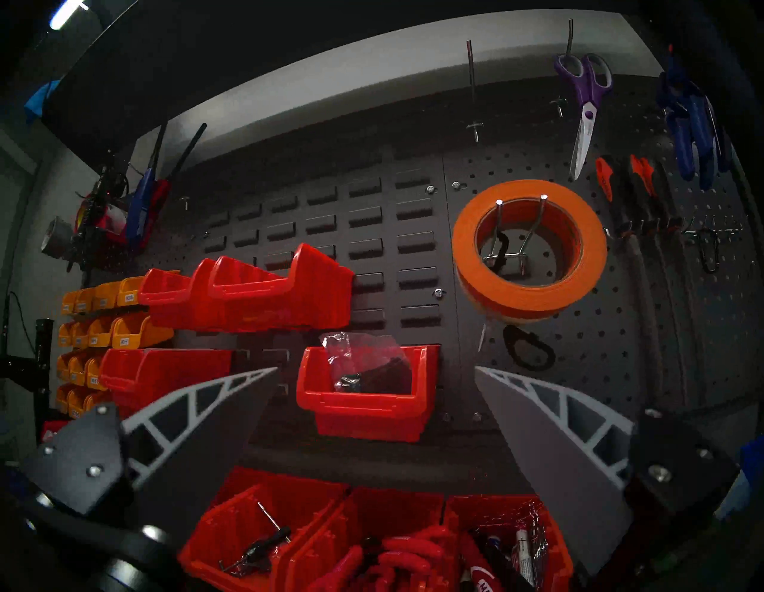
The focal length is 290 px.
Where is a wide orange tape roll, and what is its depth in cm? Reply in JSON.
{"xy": [568, 216], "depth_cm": 21.2}
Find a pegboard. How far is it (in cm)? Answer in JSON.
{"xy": [372, 214], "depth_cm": 42.1}
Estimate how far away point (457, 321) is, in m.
0.36
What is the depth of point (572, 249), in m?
0.22
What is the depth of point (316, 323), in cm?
31.8
